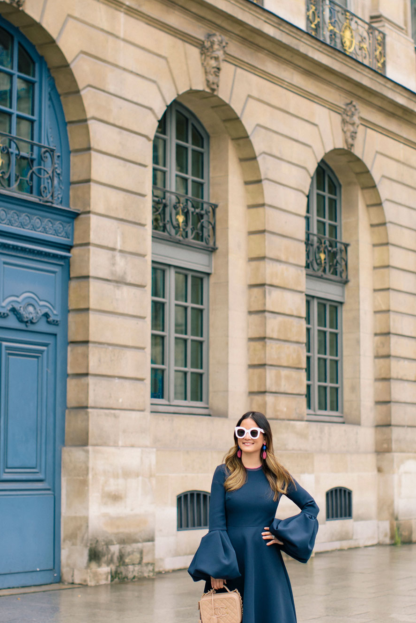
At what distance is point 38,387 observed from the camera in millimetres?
12376

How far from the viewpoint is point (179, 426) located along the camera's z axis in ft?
47.2

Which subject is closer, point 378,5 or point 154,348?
point 154,348

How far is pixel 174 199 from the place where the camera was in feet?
49.1

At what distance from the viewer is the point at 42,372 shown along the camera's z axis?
12.4 metres

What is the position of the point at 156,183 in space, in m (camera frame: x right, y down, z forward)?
(-0.69, -1.74, 14.83)

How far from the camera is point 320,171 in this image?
18374 mm

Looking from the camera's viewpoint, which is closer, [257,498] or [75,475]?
[257,498]

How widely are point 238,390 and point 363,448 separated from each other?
361 cm

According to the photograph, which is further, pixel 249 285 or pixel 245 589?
pixel 249 285

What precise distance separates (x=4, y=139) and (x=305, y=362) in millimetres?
6607

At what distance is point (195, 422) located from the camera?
14639 millimetres

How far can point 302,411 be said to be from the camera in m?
16.2

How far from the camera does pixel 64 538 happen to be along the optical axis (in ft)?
40.8

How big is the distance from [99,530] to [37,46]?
5.58 meters

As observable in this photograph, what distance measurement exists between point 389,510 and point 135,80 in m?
8.67

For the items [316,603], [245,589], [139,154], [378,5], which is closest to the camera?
[245,589]

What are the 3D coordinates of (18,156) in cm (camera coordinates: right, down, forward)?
(-213, -175, 1237)

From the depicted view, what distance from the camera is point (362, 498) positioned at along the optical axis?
1796 centimetres

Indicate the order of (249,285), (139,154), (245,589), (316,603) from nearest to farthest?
(245,589)
(316,603)
(139,154)
(249,285)

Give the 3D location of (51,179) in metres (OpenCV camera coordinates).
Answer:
(-1.80, -1.52, 12.65)

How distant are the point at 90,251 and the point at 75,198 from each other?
0.69 meters

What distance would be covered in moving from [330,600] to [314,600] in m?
0.16
